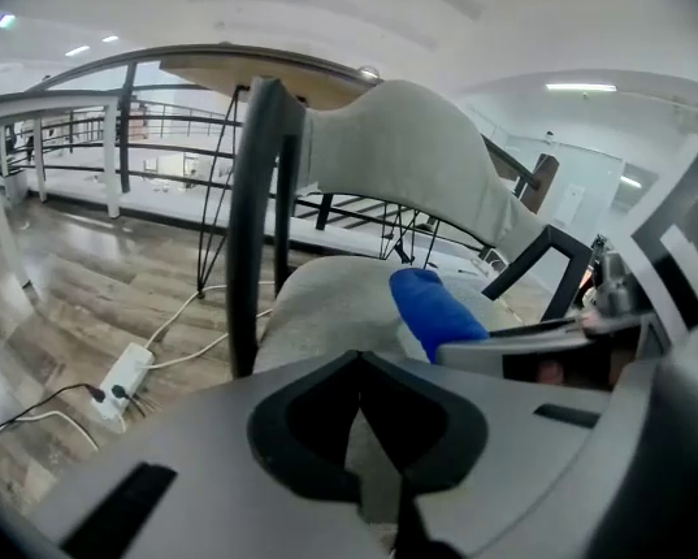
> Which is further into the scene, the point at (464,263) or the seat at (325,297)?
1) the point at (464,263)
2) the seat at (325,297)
1) the point at (464,263)
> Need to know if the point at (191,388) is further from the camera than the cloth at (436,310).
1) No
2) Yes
2) Yes
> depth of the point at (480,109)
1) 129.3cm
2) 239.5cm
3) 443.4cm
2) 239.5cm
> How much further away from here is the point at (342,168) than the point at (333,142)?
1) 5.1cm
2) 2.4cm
1) 5.1cm
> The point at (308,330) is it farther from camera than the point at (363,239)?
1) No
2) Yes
1) No
